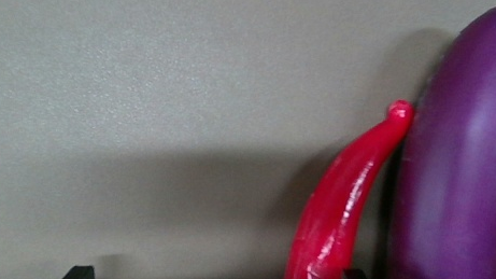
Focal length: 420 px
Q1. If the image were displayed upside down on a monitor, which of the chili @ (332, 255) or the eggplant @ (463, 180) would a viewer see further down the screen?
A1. The eggplant

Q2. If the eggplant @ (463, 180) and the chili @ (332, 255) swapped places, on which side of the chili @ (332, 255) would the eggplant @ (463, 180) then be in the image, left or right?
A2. Left

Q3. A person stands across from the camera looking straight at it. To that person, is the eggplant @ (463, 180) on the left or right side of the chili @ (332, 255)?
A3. Left

